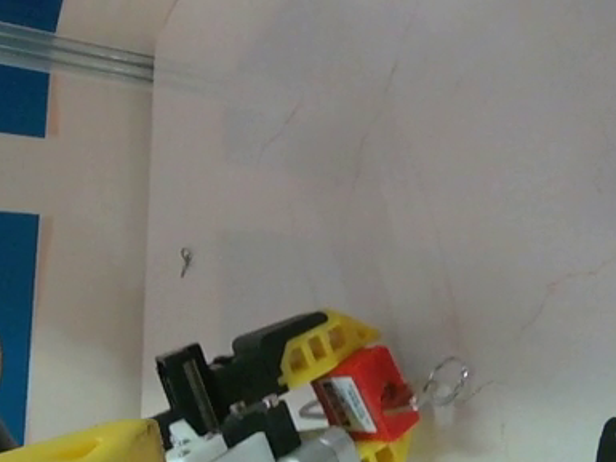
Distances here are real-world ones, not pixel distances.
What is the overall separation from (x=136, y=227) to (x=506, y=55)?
731 mm

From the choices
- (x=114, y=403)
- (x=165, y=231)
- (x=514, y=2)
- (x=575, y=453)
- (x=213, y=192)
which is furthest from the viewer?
(x=114, y=403)

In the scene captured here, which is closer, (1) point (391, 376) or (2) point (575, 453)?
(2) point (575, 453)

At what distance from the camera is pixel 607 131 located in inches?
8.43

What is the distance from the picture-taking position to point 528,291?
24.2 centimetres

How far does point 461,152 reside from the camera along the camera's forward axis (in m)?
0.29

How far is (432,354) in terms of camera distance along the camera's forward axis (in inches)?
11.61

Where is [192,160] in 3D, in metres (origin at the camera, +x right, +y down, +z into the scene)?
(-0.123, -0.076, 0.697)

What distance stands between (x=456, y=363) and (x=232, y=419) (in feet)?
0.38

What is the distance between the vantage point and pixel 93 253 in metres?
0.89

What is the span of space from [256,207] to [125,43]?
20.88 inches

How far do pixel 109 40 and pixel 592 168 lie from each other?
2.744 feet

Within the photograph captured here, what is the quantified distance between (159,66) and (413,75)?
644 mm

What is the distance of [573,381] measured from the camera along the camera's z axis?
0.720 ft

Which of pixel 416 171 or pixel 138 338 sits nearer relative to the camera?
pixel 416 171

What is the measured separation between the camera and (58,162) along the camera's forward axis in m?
0.90

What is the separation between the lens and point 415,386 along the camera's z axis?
0.31 meters

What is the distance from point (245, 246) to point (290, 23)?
0.18 metres

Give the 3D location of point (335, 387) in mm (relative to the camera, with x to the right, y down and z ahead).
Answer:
(13, 70, 280)

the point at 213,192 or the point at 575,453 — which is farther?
the point at 213,192

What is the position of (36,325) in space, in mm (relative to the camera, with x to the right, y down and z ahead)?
(-344, 120, 839)

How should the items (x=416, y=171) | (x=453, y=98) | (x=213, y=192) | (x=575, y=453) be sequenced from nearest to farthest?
(x=575, y=453)
(x=453, y=98)
(x=416, y=171)
(x=213, y=192)

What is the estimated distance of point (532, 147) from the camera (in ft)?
0.81
